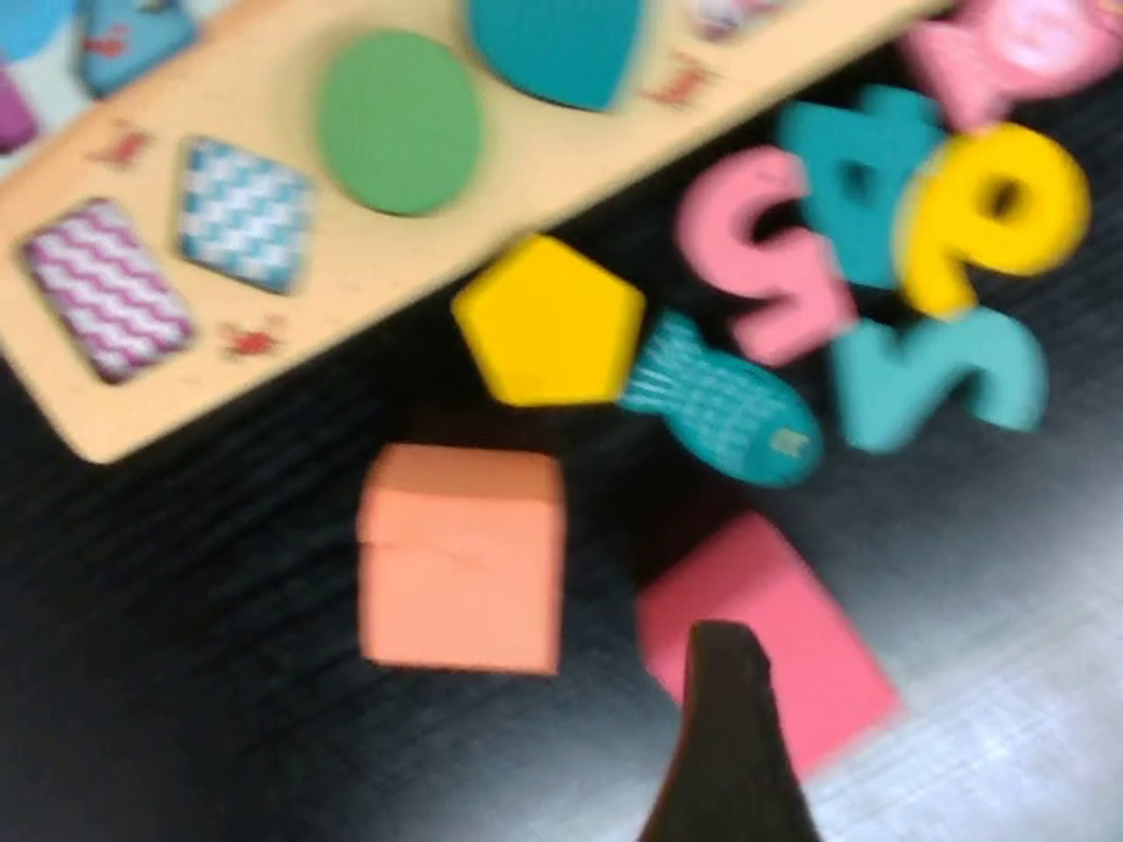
Q1. quick one: x, y, z of the green circle from the camera in metres? axes x right, y down, z forward.
A1. [-0.034, -0.062, 0.219]

Q2. camera frame is x right, y down, z forward. where is the teal fish, in metres?
A2. [0.034, -0.005, 0.231]

Q3. Identify the yellow curved number and give its position relative to the camera as x, y, z in metres, using the axes x right, y down, z forward.
A3. [0.090, -0.048, 0.227]

Q4. With axes x right, y down, z forward, give the vector in metres that goes from the camera to the flat yellow pentagon.
A4. [-0.003, -0.022, 0.220]

